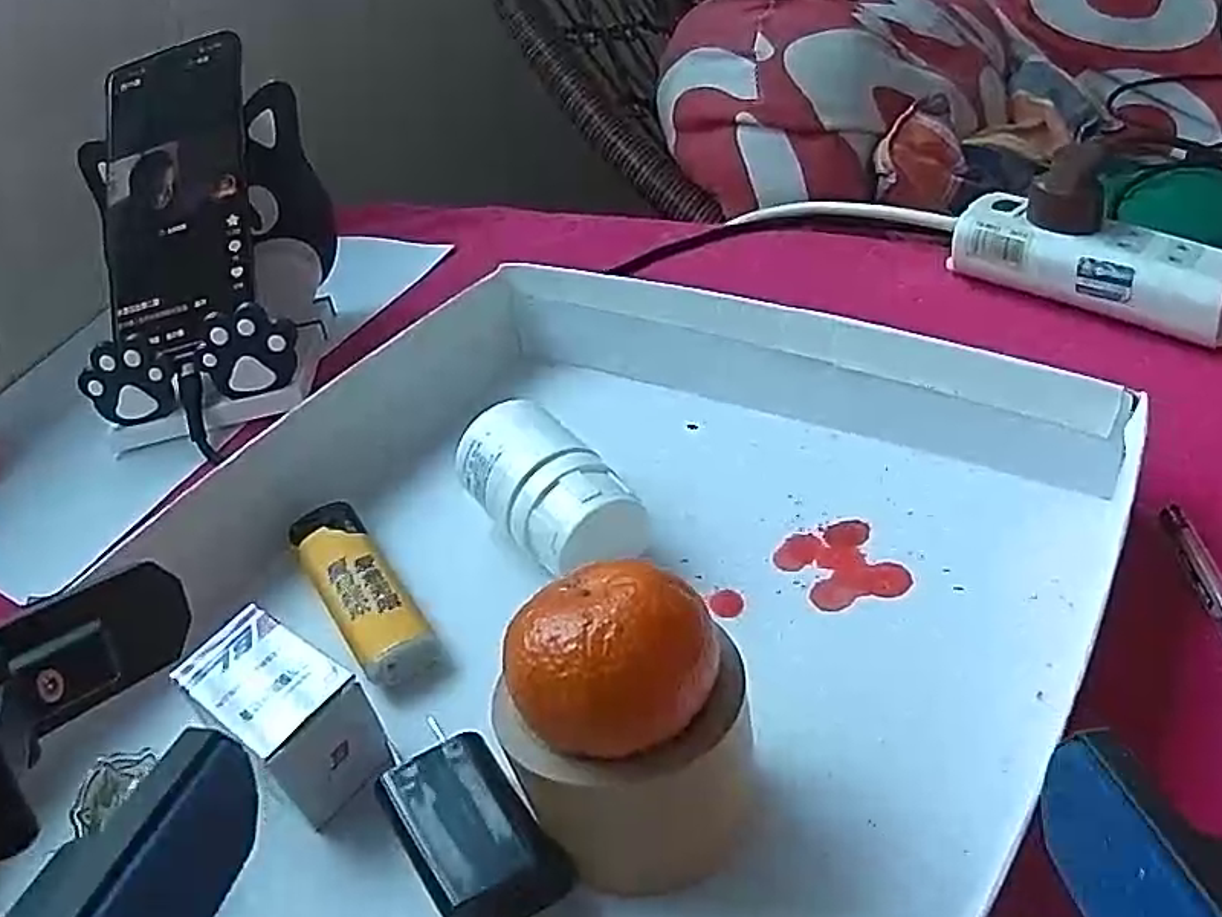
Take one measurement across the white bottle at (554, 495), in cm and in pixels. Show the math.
Actual size ≈ 3.4 cm
Opposite edges: (512, 538), (597, 453)
Size in the image = √((597 - 512)² + (538 - 453)²) = 120 px
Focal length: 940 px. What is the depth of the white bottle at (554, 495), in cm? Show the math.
Depth = focal length × actual size / size in the image = 940 × 3.4 / 120 = 26.6 cm
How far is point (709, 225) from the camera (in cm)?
47.4
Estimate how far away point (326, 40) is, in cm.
60.7
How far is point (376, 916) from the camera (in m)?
0.193
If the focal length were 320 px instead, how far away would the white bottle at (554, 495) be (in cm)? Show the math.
Depth = focal length × actual size / size in the image = 320 × 3.4 / 120 = 9.1 cm
